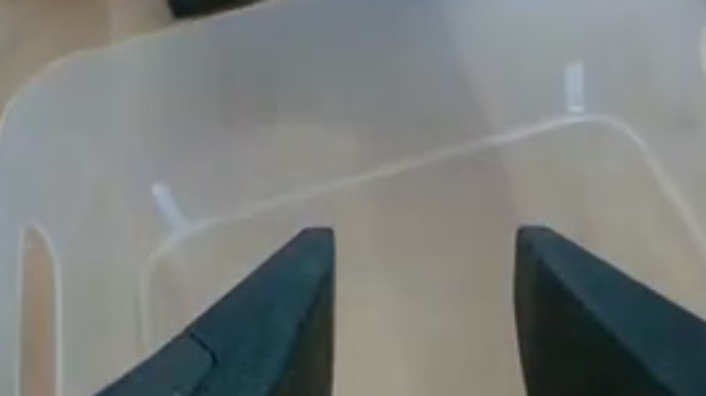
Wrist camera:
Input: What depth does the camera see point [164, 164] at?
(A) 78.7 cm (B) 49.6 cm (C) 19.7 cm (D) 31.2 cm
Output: D
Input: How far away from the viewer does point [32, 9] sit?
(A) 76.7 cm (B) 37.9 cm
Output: B
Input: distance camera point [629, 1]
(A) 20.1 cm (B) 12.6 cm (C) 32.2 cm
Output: C
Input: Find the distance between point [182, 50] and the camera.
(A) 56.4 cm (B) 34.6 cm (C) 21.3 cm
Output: B
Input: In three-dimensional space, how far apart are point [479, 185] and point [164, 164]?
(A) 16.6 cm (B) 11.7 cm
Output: B
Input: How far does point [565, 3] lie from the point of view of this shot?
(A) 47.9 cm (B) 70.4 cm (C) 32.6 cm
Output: C
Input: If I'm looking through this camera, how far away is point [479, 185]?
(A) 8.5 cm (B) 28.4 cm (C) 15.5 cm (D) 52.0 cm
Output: B
